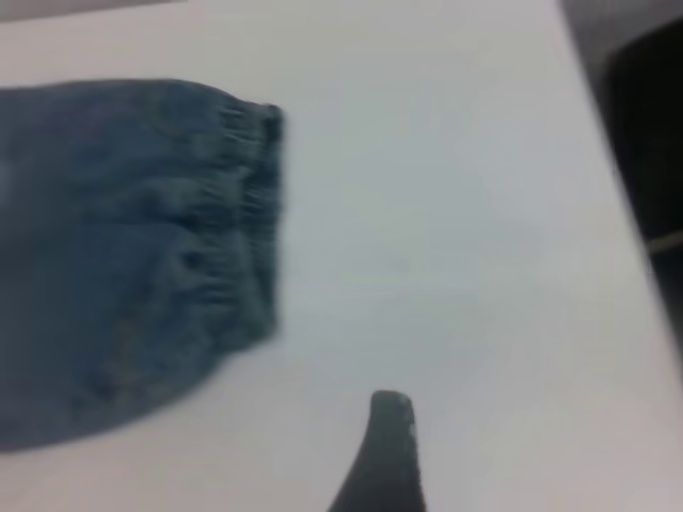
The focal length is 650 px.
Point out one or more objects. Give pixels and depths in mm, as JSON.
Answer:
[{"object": "waistband", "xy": [252, 213], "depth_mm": 550}]

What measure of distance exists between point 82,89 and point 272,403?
15.06 inches

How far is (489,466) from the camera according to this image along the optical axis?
1.427 ft

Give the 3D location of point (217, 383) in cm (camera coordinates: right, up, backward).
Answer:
(-8.9, -9.2, -49.0)

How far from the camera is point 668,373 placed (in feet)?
1.456

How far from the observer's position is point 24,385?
0.504 meters

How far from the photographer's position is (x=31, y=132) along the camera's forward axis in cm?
62.4

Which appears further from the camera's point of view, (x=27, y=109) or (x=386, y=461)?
(x=27, y=109)

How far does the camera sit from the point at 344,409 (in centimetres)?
46.8

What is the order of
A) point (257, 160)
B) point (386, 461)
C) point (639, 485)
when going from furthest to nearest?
point (257, 160) → point (639, 485) → point (386, 461)

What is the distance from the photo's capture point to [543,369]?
1.504 feet

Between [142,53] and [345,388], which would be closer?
[345,388]

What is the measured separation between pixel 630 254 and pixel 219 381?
1.058ft

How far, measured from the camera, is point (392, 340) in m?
0.485

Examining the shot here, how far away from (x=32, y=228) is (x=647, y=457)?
51.2 centimetres

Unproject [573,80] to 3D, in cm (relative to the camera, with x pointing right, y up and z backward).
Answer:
(21.0, 16.0, -57.8)

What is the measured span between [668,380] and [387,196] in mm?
247

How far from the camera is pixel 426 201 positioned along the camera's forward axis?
1.762 feet
